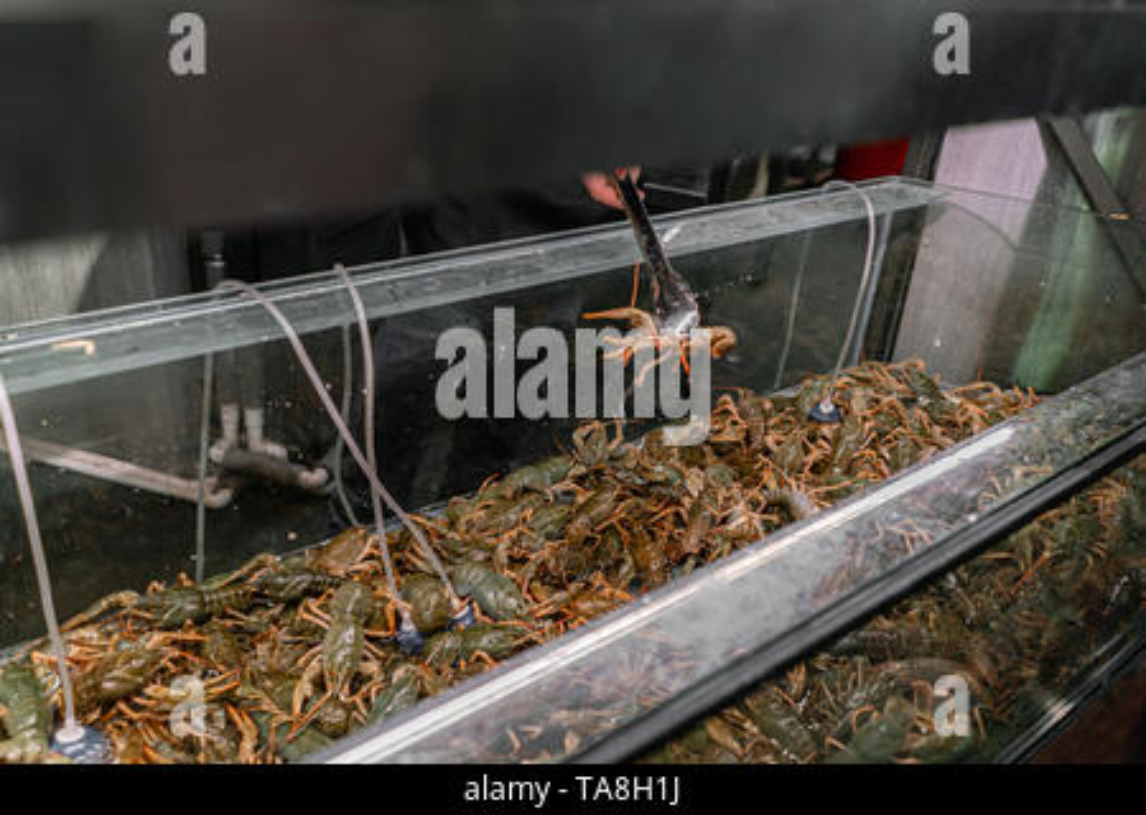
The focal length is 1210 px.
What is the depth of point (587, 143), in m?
0.517
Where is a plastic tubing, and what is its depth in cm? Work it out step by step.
Location: (347, 431)
Opposite edges: (240, 281), (454, 604)
Span in pixels = sqrt((454 - 240)^2 + (604 - 281)^2) = 387 px
Real span: about 36.0 cm
Depth = focal length * real span / span in pixels = 1210 * 36.0 / 387 = 112.6 cm
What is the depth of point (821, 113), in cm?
53.9
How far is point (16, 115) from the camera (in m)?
0.481
